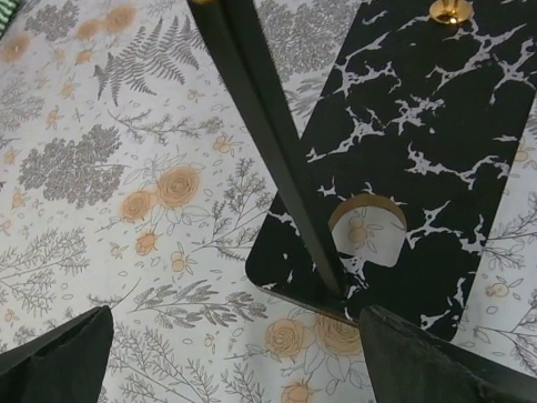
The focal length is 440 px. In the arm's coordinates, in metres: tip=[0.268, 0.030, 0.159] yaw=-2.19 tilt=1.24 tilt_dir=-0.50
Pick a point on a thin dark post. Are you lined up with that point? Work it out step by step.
Thin dark post: at (226, 17)
Going straight down, the gripper lands at: (319, 364)
Gap right in the picture ~ 0.026 m (as if seen from straight overhead; perspective puts the point's pixel left of the landing spot)
Gap up in the picture ~ 0.044 m
Picture right, in the arm's axes = (cos(yaw), sin(yaw)) = (cos(-2.19), sin(-2.19)) = (-0.580, -0.814)
Picture up, in the arm's axes = (-sin(yaw), cos(yaw)) = (0.814, -0.580)
Move = gap right * picture right + gap up * picture up = 0.026 * (-0.580, -0.814) + 0.044 * (0.814, -0.580) = (0.021, -0.047) m
Goal = tip + move = (0.268, 0.030) + (0.021, -0.047) = (0.289, -0.017) m
Distance to move = sqrt(0.021**2 + (-0.047)**2) = 0.051 m
Lined up (within 0.02 m)? 0.051 >= 0.02, so no
